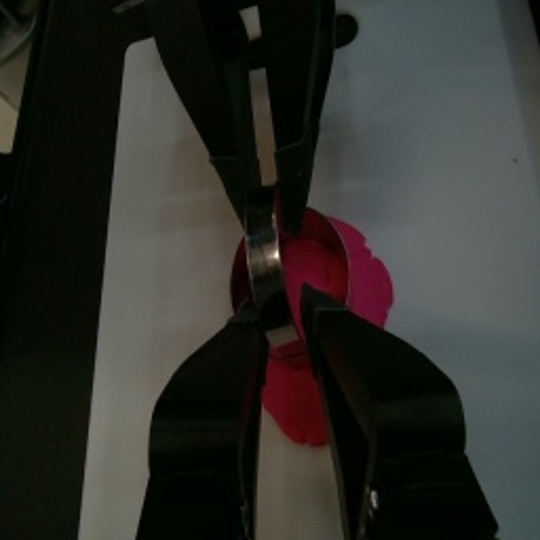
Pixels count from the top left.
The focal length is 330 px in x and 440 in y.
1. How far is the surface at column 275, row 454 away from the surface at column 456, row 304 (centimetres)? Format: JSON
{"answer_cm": 10.2}
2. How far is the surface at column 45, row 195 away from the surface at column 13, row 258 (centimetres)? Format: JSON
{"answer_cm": 3.8}
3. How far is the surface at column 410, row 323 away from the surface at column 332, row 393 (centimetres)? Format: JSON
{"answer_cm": 6.5}
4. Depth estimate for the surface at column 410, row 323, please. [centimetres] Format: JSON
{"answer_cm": 15.9}
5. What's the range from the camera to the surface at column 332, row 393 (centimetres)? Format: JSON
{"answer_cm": 11.5}
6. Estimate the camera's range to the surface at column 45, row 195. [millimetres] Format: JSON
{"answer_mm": 225}
